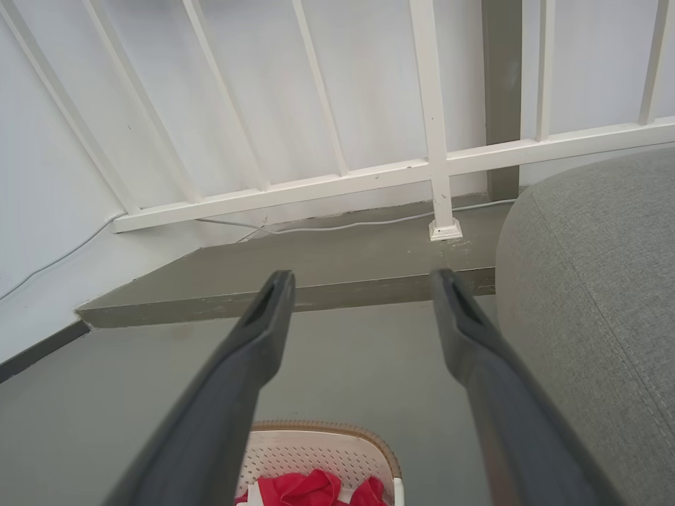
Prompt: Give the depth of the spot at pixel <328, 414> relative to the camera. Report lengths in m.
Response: 0.58 m.

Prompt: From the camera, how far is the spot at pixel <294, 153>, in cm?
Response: 100 cm.

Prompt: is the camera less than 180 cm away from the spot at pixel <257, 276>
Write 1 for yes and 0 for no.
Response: 1

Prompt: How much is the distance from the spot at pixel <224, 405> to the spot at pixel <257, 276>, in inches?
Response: 32 in.

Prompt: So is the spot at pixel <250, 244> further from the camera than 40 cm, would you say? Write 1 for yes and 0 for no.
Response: 1

